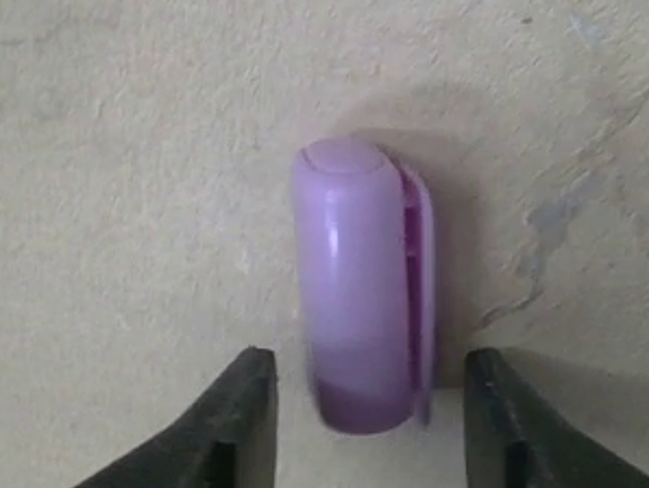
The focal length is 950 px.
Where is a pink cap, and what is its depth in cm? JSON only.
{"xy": [360, 197], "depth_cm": 12.9}
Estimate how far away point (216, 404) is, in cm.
11.7
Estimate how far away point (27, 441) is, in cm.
18.9
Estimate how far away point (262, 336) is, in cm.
16.2
